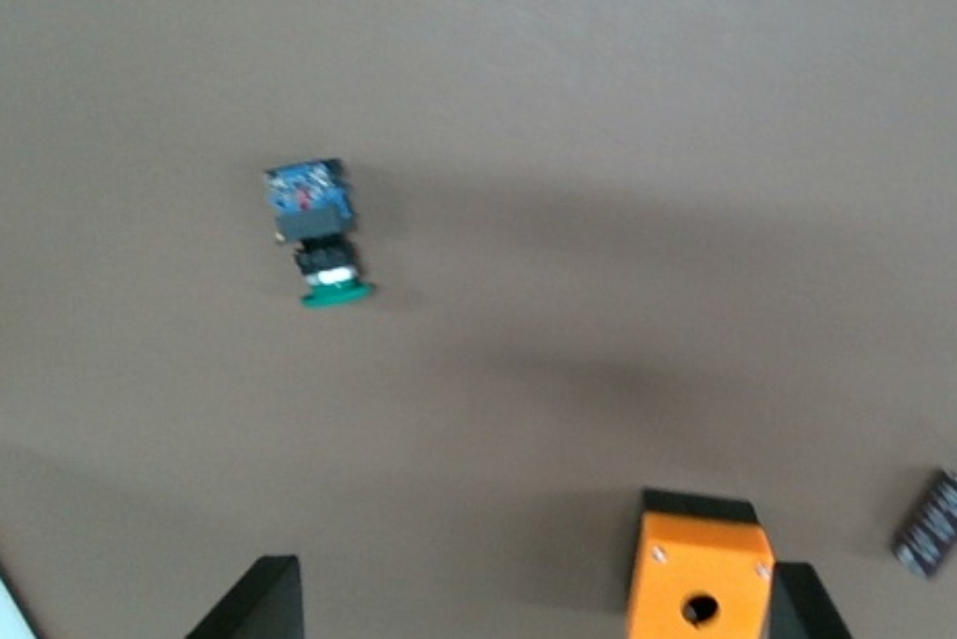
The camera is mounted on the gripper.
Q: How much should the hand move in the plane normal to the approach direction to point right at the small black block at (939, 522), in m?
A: 0.220m right; 0.116m down
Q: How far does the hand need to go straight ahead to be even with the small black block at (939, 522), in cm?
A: 30.2cm
